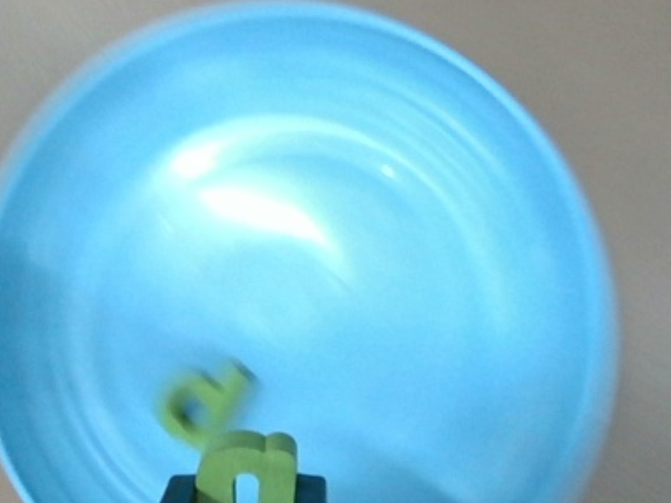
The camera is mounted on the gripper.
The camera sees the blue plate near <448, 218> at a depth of 0.212 meters.
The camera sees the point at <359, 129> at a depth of 0.214 meters.
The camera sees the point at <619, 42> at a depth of 0.215 meters.
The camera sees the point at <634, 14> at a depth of 0.215 meters.
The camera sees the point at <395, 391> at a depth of 0.213 meters.
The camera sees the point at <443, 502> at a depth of 0.204 meters.
